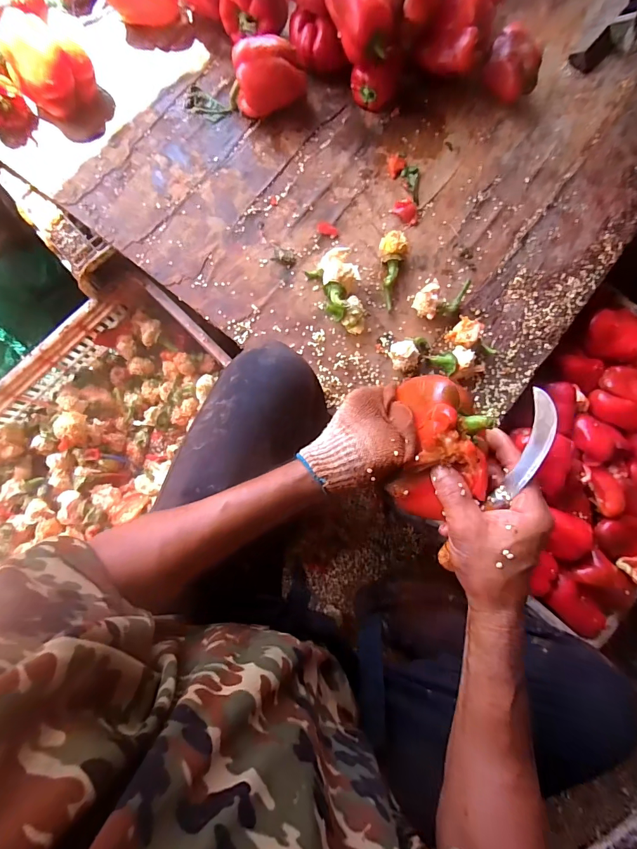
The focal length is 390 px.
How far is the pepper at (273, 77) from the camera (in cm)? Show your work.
Edge pixels: (264, 34), (264, 118)
Real size: about 12.4 cm
Size in the image = 118 - 34 = 84 px
Depth = focal length * real size / size in the image = 390 * 12.4 / 84 = 57.6 cm
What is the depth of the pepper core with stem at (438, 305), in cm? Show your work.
Edge pixels: (411, 307), (469, 280)
Real size: about 9.2 cm
Size in the image = sqrt((469 - 411)^2 + (307 - 280)^2) = 64 px
Depth = focal length * real size / size in the image = 390 * 9.2 / 64 = 56.1 cm
